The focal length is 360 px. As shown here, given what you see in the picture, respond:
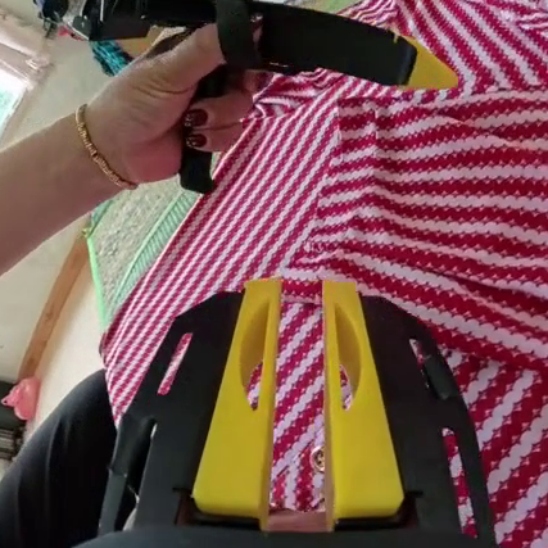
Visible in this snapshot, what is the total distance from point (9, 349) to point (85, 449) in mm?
3749

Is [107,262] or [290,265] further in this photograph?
[107,262]

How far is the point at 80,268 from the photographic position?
307.4 cm

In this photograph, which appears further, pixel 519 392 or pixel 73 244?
pixel 73 244

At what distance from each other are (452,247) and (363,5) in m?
0.366

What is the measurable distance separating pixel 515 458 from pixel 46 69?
3.054 m

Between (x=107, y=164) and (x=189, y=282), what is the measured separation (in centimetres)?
17.8

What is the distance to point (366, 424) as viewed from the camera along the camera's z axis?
0.071 m

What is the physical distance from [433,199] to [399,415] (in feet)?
0.582

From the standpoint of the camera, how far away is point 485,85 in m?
0.211

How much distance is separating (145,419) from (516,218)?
19.8 centimetres

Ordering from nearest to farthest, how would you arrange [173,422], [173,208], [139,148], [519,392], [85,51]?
[173,422]
[519,392]
[139,148]
[173,208]
[85,51]

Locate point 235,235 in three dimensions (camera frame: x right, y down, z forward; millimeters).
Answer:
(-38, -38, 354)

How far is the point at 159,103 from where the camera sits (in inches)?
7.48

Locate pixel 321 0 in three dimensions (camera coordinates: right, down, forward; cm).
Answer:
(6.5, -41.9, 46.3)

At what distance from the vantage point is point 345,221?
25.4cm

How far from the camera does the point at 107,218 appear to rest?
2.275 ft

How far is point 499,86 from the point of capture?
20.2 cm

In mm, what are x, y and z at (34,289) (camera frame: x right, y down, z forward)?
(-2267, 119, 3007)

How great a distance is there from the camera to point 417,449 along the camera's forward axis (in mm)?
64

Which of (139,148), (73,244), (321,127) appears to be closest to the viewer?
(139,148)

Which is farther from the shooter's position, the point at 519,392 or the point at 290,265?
the point at 290,265

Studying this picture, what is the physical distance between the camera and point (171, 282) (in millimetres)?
401
